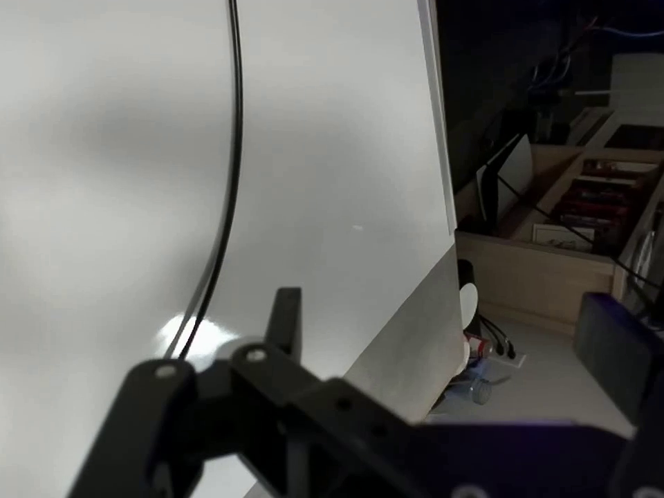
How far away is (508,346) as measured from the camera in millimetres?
2136

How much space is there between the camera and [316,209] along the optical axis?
1.123ft

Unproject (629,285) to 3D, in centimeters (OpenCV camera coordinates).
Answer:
(117.6, 14.4, 196.4)

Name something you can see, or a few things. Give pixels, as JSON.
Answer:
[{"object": "cable", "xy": [236, 139]}]

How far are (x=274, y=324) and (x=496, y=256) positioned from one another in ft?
7.323

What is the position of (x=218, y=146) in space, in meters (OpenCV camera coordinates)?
(-0.060, -0.054, 0.271)

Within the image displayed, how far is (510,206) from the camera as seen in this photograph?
265.4 cm

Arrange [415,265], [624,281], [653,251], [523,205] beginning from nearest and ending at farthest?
[415,265], [624,281], [653,251], [523,205]

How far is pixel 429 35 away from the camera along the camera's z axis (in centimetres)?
40.2

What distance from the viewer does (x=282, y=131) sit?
0.305 meters

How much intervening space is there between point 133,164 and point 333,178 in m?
0.146

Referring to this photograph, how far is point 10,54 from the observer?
19.2cm

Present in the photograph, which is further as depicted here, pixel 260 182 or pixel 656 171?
pixel 656 171

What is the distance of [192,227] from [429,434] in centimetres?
20.9

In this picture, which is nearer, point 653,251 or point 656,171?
point 653,251

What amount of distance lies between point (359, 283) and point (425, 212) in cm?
10.7

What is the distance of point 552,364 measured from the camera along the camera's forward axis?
7.082 feet

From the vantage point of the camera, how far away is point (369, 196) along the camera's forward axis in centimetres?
38.8
